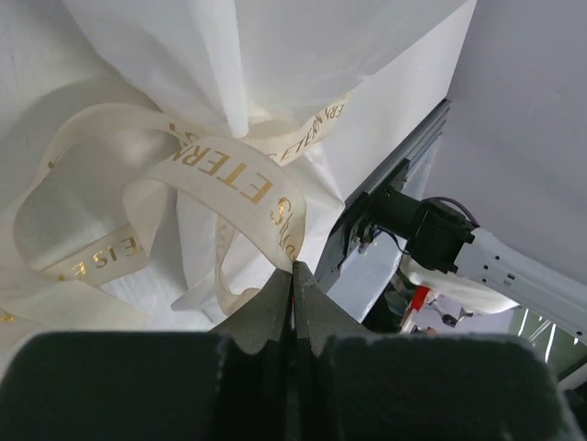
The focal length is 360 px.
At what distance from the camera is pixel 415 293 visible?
9.298ft

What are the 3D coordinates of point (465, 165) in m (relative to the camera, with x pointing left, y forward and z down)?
(-0.377, 0.766, -0.139)

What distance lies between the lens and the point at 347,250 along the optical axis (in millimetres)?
522

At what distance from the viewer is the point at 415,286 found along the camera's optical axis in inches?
115.51

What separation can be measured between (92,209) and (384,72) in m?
0.320

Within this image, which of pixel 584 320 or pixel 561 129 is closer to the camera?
pixel 584 320

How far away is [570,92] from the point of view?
583 mm

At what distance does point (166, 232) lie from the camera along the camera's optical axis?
0.667 feet

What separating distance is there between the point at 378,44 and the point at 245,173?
6.1cm

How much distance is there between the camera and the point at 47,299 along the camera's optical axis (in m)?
0.160

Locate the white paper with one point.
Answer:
(303, 55)

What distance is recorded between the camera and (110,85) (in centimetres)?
14.8

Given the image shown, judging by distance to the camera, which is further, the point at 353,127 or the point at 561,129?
the point at 561,129

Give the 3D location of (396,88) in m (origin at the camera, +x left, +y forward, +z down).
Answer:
(-0.126, 0.422, -0.167)

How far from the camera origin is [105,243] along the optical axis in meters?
0.174

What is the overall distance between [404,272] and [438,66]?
161.8cm

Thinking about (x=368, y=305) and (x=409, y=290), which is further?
(x=409, y=290)

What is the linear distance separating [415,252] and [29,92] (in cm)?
47.5
